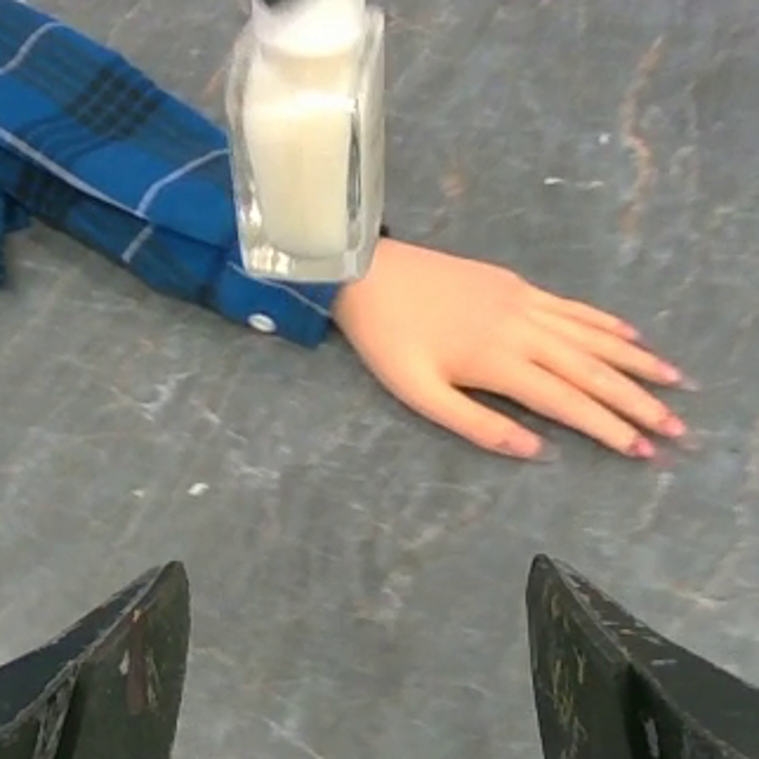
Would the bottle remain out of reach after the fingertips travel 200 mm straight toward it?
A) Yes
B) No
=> B
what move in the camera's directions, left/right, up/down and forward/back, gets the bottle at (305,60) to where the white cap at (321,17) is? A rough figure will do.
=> Right by 2 mm, up by 5 mm, back by 3 mm
